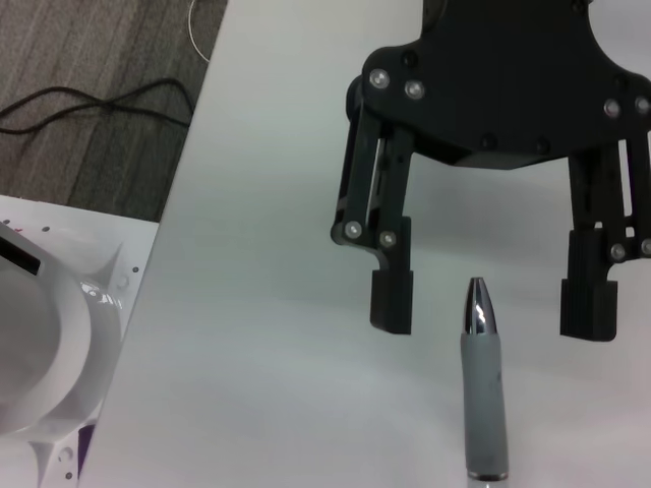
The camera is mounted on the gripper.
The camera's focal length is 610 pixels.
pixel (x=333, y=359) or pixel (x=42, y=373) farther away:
Pixel (x=42, y=373).
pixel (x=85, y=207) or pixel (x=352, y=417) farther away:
Pixel (x=85, y=207).
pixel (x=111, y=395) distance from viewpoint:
25.4 centimetres.
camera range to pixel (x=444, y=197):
27.5 centimetres.
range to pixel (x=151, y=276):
27.0 centimetres.
